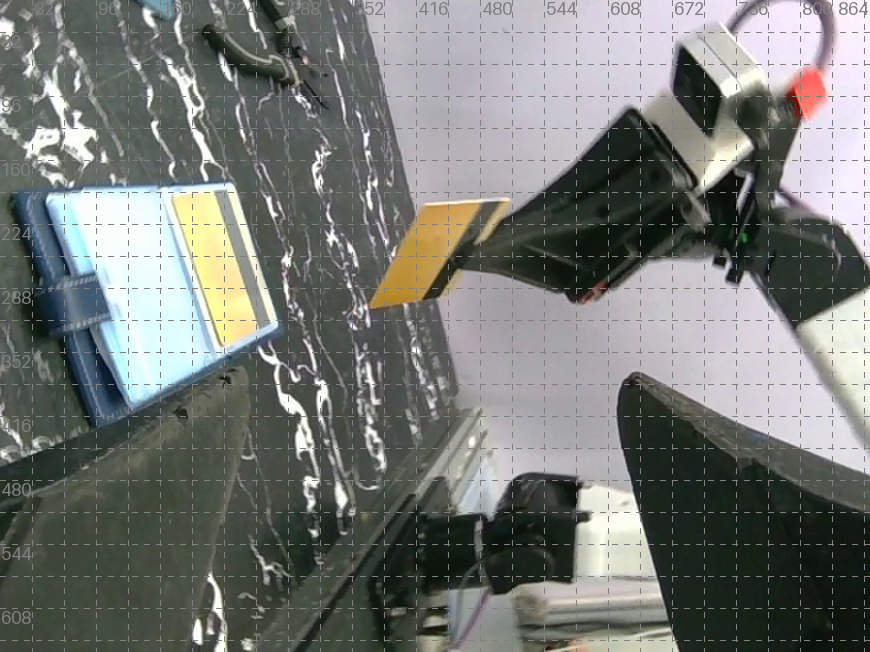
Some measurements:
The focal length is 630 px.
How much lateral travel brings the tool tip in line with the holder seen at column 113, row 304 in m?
Left by 0.140m
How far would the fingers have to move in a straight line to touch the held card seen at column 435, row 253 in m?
About 0.178m
